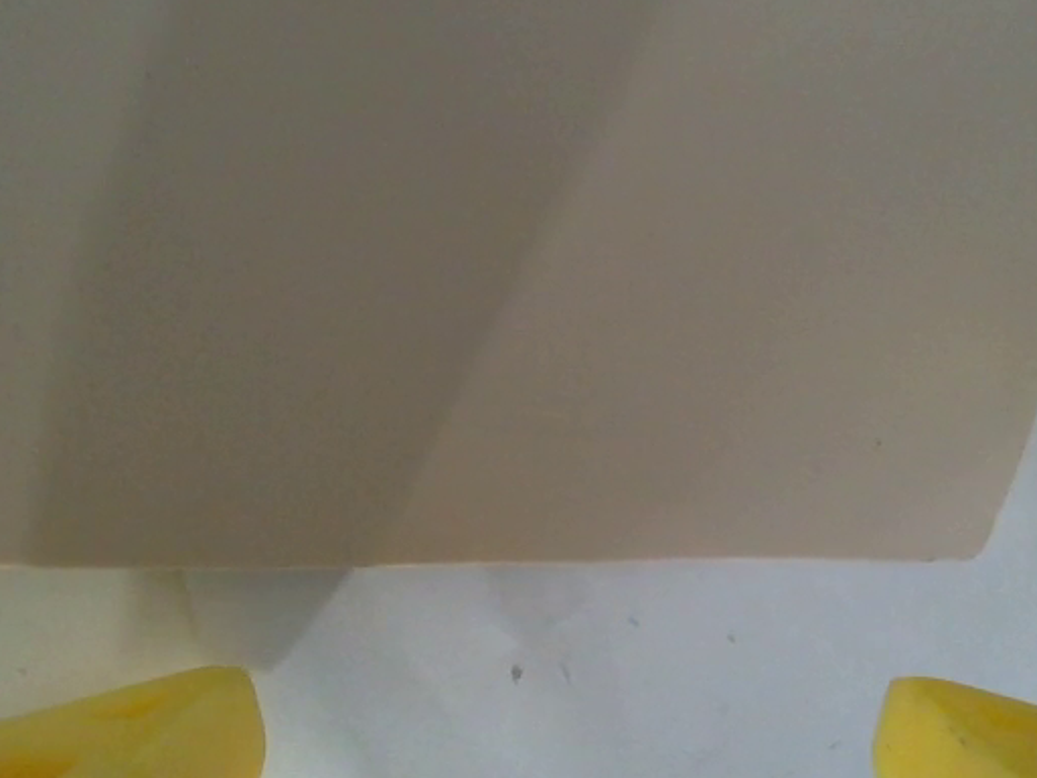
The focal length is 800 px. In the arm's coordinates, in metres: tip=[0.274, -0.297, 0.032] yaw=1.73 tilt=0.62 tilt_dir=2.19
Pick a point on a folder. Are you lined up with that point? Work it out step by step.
Folder: at (527, 268)
Spot straight below the gripper: (491, 644)
Error right in the image ≈ 0.004 m
Error up in the image ≈ 0.051 m
Image right, in the arm's axes = (cos(yaw), sin(yaw)) = (cos(1.73), sin(1.73)) = (-0.159, 0.987)
Image up, in the arm's axes = (-sin(yaw), cos(yaw)) = (-0.987, -0.159)
Move = error right × image right + error up × image up = 0.004 × (-0.159, 0.987) + 0.051 × (-0.987, -0.159) = (-0.051, -0.004) m
Target = tip + move = (0.274, -0.297) + (-0.051, -0.004) = (0.223, -0.301) m
Distance to move = √((-0.051)² + (-0.004)²) = 0.051 m
Lined up (within 0.02 m)? 0.051 ≥ 0.02, so no
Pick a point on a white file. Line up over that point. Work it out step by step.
White file: at (667, 329)
Spot straight below the gripper: (491, 644)
Error right in the image ≈ 0.027 m
Error up in the image ≈ 0.043 m
Image right, in the arm's axes = (cos(yaw), sin(yaw)) = (cos(1.73), sin(1.73)) = (-0.159, 0.987)
Image up, in the arm's axes = (-sin(yaw), cos(yaw)) = (-0.987, -0.159)
Move = error right × image right + error up × image up = 0.027 × (-0.159, 0.987) + 0.043 × (-0.987, -0.159) = (-0.047, 0.020) m
Target = tip + move = (0.274, -0.297) + (-0.047, 0.020) = (0.227, -0.277) m
Distance to move = √((-0.047)² + 0.020²) = 0.051 m
Lined up to begin with (within 0.02 m)? 0.051 ≥ 0.02, so no
